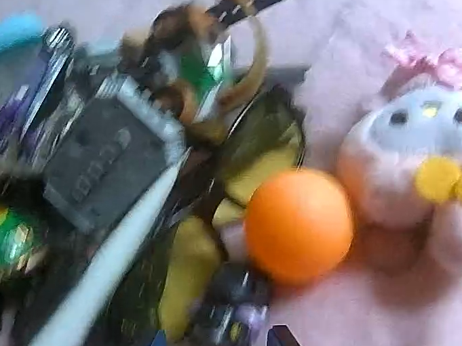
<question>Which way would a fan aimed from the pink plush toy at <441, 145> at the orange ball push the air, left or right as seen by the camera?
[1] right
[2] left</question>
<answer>[2]</answer>
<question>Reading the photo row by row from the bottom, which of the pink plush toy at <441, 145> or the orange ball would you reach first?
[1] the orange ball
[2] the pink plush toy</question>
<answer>[1]</answer>
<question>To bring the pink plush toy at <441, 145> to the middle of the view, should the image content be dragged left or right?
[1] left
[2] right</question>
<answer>[1]</answer>
